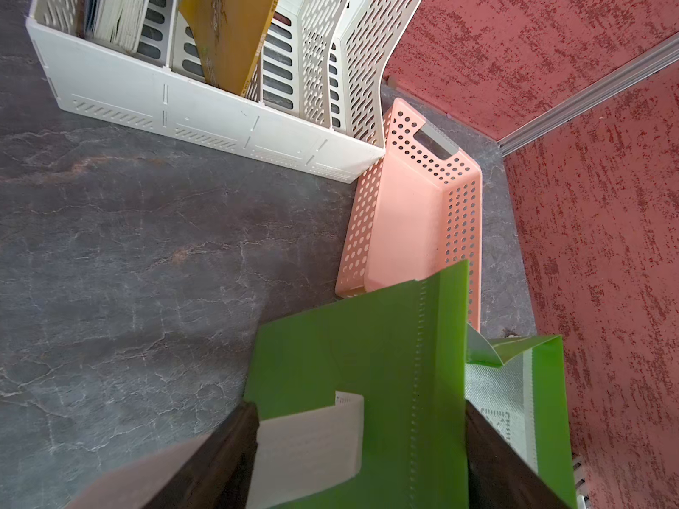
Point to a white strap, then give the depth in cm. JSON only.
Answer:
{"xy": [310, 437], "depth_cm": 10.7}

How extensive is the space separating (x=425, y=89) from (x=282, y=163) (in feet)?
1.36

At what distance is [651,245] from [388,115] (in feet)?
1.91

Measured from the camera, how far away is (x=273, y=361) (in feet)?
0.83

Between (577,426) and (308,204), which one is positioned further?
(577,426)

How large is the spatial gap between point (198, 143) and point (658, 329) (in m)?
0.83

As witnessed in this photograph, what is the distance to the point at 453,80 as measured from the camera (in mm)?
593

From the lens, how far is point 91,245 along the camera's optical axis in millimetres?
269

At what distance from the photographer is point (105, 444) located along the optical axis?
244 millimetres

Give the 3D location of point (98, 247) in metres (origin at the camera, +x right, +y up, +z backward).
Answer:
(-0.218, 0.006, -0.271)

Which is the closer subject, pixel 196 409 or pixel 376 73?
pixel 196 409

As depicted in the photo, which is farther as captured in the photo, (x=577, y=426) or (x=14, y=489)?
(x=577, y=426)

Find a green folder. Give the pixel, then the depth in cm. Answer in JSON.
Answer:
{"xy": [389, 353], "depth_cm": 13.1}

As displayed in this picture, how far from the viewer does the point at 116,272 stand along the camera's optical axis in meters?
0.27

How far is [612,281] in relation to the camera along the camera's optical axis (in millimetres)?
581

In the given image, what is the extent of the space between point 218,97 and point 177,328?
0.21m

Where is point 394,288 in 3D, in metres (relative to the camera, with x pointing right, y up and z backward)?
(0.029, -0.017, -0.147)

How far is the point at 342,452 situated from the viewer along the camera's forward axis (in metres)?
0.11

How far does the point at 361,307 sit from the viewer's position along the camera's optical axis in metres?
0.17
